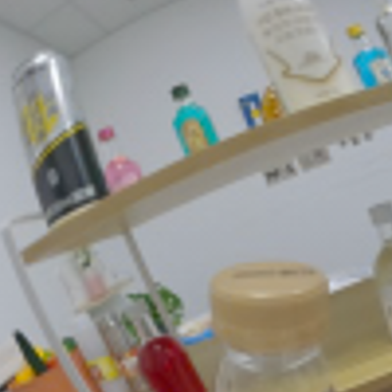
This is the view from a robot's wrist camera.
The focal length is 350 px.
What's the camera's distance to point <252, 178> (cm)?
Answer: About 202.3 cm.
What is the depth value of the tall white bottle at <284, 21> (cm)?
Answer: About 20.1 cm.
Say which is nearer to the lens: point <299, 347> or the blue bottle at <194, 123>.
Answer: Point <299, 347>.
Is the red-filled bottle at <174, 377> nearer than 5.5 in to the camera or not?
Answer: Nope.
